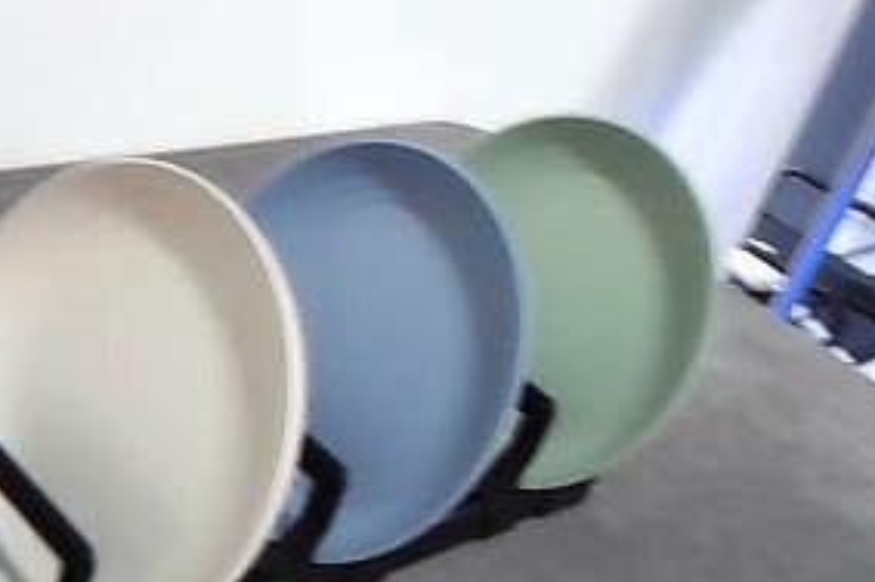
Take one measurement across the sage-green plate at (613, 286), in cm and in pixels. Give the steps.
Actual size ≈ 18.5 cm
Edge pixels: (575, 119), (627, 450)
Apparent size = sqrt((627 - 575)^2 + (450 - 119)^2) = 335 px
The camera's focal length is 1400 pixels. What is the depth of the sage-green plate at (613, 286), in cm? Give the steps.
Distance from the camera = focal length * actual size / apparent size = 1400 * 18.5 / 335 = 77.3 cm
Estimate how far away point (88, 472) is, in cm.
59.4
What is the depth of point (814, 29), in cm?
149.0
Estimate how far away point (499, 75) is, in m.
1.19
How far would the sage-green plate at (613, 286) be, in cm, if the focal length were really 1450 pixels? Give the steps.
Distance from the camera = focal length * actual size / apparent size = 1450 * 18.5 / 335 = 80.1 cm
